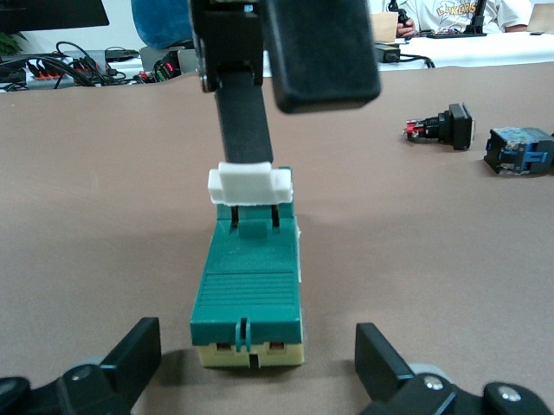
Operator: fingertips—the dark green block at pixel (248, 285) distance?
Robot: Approximately 39 millimetres
